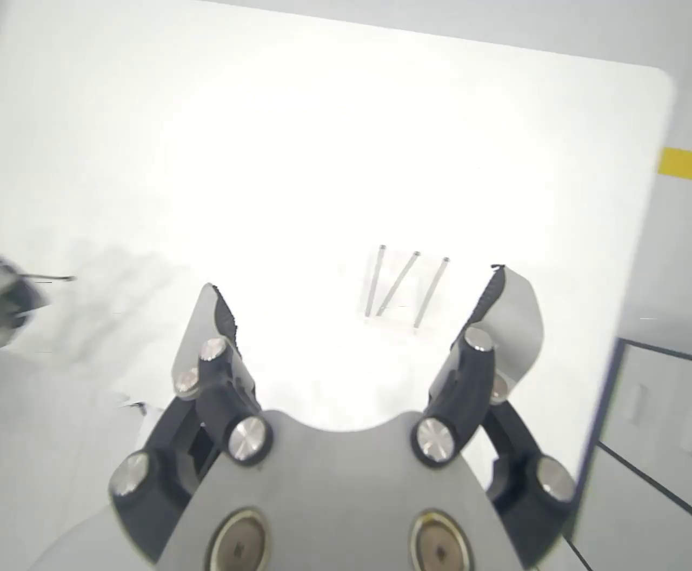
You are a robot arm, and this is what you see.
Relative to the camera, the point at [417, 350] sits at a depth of 31cm.
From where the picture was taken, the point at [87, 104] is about 35cm away.
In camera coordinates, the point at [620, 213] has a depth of 30cm.
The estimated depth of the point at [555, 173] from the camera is 30cm.
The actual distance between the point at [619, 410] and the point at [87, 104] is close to 142cm.
